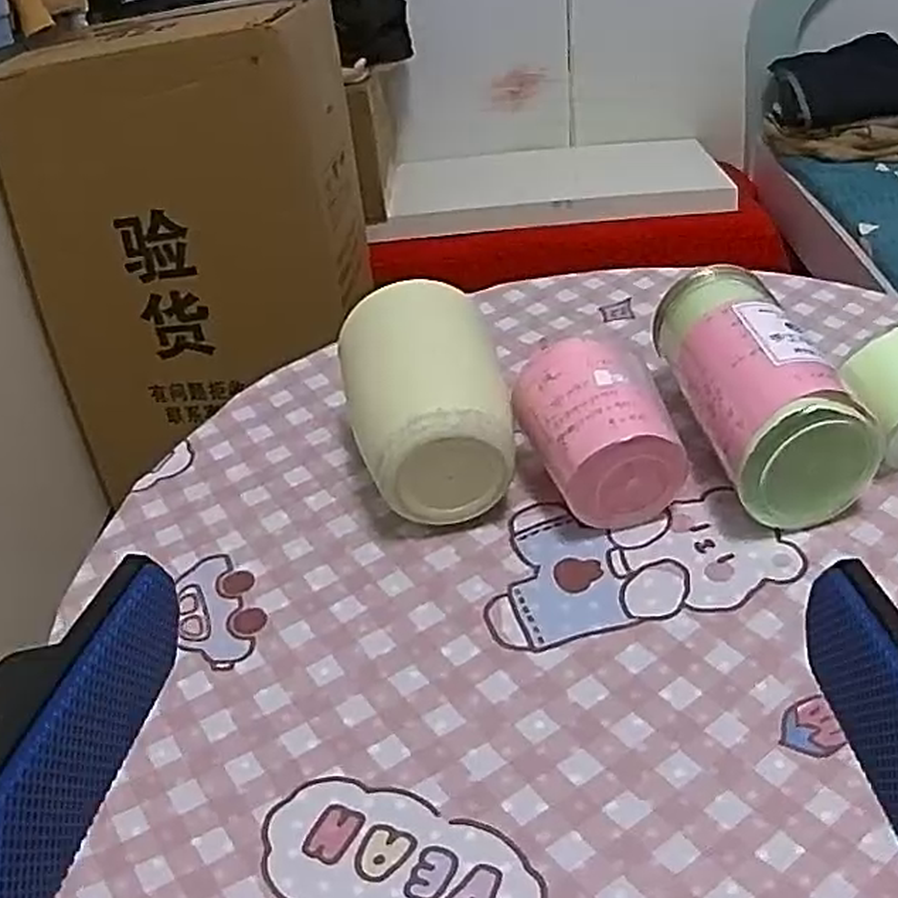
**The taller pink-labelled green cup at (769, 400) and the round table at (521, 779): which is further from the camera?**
The taller pink-labelled green cup

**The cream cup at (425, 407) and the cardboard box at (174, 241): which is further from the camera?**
The cardboard box

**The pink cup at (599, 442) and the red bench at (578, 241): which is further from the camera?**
The red bench

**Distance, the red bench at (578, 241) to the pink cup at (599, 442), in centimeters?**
116.7 centimeters

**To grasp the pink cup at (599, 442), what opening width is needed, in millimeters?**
59 millimeters

